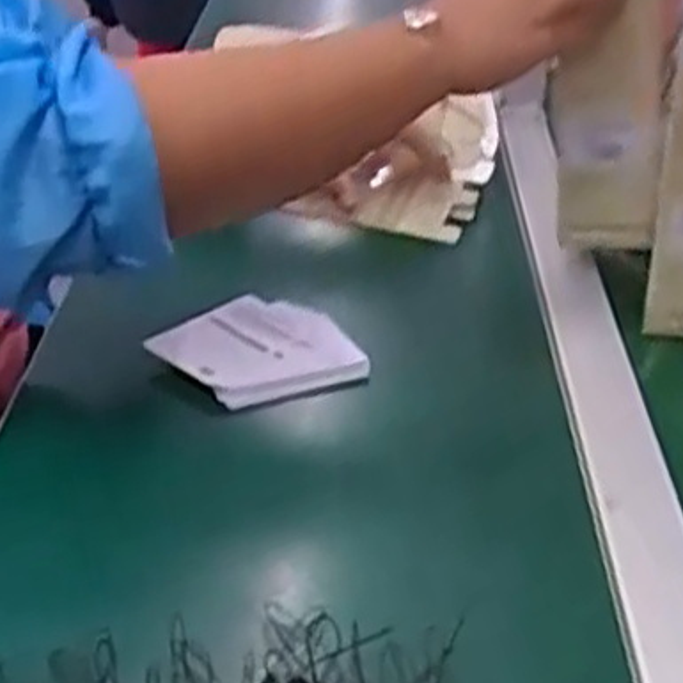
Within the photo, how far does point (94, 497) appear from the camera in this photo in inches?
25.93

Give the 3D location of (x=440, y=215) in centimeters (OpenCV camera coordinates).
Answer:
(7.8, -9.9, 96.0)

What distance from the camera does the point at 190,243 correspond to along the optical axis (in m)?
0.874

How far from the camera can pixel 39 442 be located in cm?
67.1

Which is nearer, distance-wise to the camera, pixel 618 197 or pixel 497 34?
pixel 497 34

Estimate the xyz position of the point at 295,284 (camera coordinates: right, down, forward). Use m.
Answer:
(-0.036, -0.044, 0.935)

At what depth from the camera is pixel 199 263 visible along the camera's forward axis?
892 mm

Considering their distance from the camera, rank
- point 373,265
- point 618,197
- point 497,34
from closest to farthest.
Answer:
point 497,34 → point 618,197 → point 373,265

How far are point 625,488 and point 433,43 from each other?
30.9cm

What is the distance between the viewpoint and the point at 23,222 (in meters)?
0.593

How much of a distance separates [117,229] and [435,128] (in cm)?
41.7

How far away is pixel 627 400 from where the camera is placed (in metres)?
0.678

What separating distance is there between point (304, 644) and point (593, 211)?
463mm

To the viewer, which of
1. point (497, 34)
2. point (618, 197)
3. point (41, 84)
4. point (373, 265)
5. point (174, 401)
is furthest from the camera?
point (373, 265)

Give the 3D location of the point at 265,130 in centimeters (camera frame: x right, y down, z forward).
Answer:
(-4.3, -11.7, 67.8)

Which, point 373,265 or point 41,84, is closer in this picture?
point 41,84

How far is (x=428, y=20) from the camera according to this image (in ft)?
2.451

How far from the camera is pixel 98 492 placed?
66.0 centimetres

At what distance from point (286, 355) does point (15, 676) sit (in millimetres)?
285

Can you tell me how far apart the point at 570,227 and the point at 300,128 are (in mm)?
250

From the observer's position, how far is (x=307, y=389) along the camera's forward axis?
68.4 cm

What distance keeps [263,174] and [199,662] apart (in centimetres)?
31.0

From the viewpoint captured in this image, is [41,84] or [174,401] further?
[174,401]
